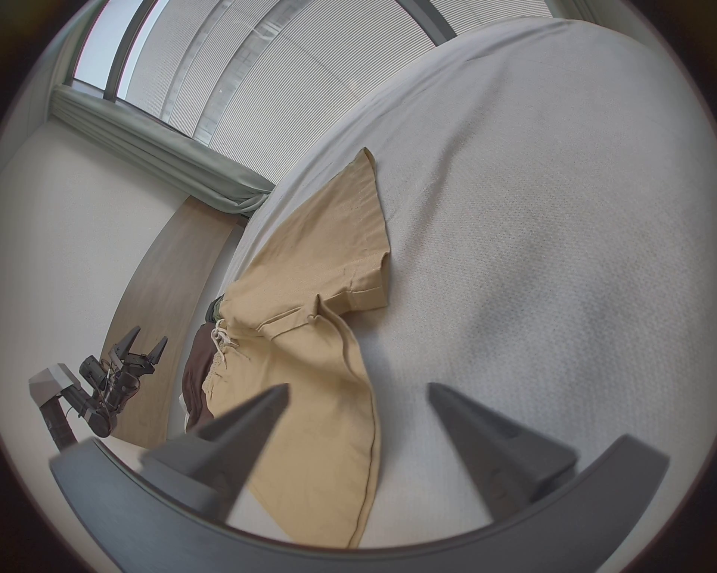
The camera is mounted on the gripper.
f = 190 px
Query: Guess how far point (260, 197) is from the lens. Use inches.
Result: around 44.1 inches
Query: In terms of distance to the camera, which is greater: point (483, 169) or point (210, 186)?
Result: point (210, 186)
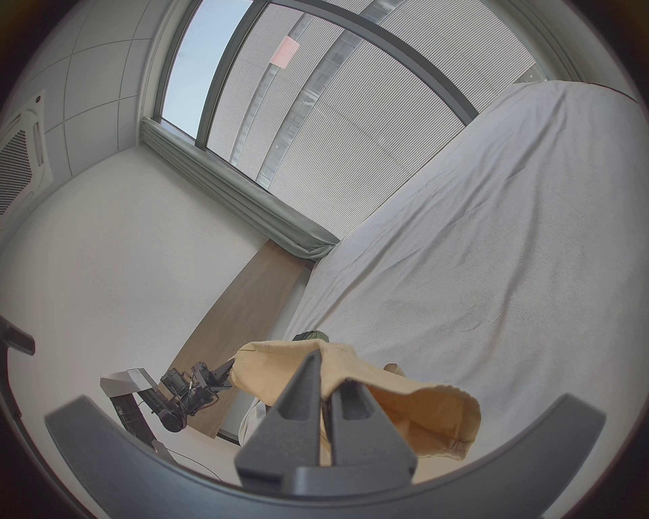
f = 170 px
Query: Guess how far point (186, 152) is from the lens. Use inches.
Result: around 45.1 inches
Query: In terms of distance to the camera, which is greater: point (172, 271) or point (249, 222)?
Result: point (249, 222)
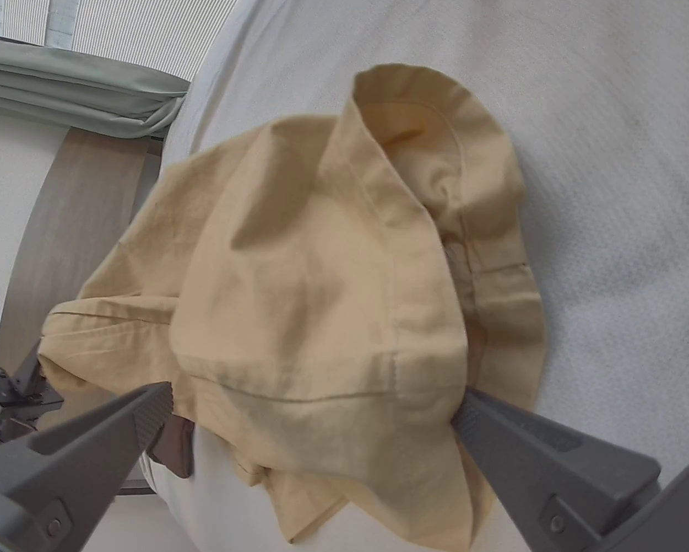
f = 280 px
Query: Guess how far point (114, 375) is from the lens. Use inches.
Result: around 7.7 inches
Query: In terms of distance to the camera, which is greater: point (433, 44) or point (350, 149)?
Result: point (433, 44)
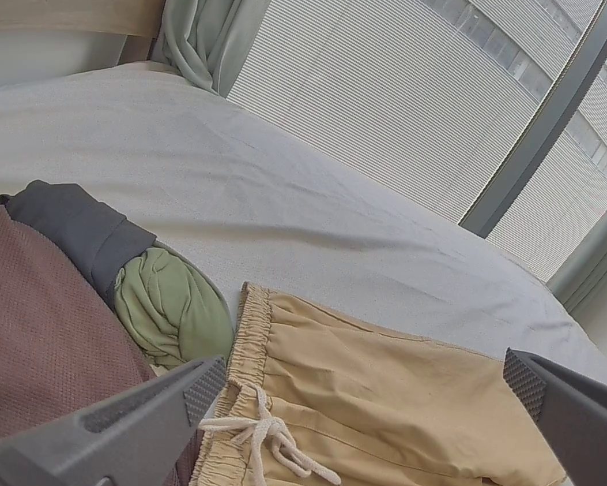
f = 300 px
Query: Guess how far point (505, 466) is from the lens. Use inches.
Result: around 8.8 inches
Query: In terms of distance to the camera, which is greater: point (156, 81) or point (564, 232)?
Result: point (564, 232)
